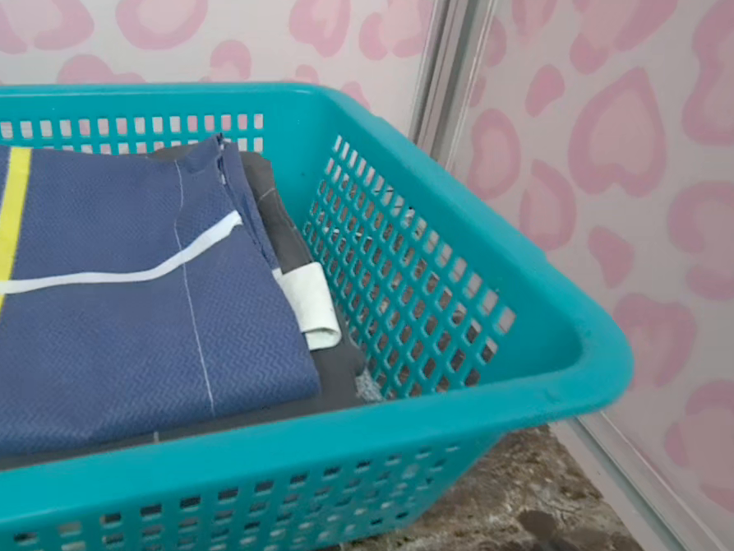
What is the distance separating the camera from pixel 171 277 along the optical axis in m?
0.197

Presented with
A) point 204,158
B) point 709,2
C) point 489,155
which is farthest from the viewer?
point 489,155

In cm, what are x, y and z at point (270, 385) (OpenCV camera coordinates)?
(-3.0, 3.1, 16.5)

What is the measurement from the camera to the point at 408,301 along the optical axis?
0.275 m

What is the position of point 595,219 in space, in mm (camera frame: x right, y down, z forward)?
(145, -35, 408)

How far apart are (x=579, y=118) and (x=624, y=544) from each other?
0.844 feet

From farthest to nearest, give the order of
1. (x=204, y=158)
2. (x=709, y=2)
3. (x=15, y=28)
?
(x=15, y=28), (x=709, y=2), (x=204, y=158)

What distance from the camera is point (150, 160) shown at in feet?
0.864

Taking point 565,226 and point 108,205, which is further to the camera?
point 565,226

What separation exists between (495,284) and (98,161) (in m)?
0.187

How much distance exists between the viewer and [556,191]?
1.426 ft

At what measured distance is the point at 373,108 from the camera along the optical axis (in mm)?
518

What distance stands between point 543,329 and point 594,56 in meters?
0.261

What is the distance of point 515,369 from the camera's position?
0.213m

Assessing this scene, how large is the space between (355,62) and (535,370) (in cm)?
35.5

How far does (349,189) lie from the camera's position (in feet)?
1.039

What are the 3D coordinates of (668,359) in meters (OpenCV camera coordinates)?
(0.169, 0.045, 0.369)

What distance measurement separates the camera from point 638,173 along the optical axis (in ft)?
1.242

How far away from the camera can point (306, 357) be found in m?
0.172

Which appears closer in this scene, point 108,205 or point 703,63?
point 108,205

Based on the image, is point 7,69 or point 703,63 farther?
point 7,69

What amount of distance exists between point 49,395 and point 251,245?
86 mm

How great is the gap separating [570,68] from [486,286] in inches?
9.85
